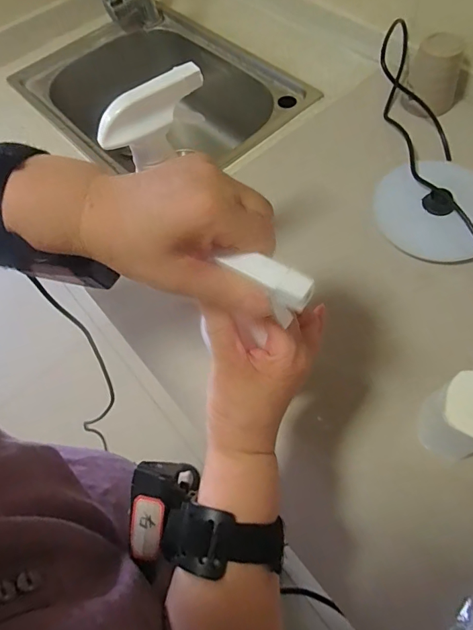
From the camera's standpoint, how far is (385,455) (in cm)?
40.4

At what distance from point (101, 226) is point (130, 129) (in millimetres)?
123

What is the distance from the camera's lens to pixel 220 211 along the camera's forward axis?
0.690 feet

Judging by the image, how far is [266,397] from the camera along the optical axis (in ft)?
0.905

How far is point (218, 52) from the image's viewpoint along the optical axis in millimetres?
764

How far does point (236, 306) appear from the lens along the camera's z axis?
24.1 centimetres

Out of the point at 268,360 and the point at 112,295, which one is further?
the point at 112,295

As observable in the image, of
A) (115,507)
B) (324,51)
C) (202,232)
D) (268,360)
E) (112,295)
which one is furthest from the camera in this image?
(324,51)

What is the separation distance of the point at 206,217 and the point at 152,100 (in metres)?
0.154

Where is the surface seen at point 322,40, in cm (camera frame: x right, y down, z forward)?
(15.6, -49.9, 70.7)

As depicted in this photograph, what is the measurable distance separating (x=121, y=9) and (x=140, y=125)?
660mm

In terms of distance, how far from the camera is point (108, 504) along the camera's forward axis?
1.190 ft

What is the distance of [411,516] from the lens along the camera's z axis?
1.244 ft

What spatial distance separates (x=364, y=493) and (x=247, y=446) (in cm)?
17.5

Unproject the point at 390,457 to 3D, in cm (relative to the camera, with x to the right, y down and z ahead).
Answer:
(14.6, 13.1, 40.3)

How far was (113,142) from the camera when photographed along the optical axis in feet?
1.011

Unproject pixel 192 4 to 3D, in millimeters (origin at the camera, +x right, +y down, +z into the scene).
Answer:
(-93, -657, 826)

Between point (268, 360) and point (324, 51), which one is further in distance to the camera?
point (324, 51)

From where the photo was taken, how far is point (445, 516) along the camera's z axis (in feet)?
1.226

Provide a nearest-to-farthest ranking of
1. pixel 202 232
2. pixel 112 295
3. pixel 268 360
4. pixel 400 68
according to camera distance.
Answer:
pixel 202 232 < pixel 268 360 < pixel 112 295 < pixel 400 68

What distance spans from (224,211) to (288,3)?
2.498ft

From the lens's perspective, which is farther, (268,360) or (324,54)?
(324,54)

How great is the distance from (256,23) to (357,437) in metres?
0.780
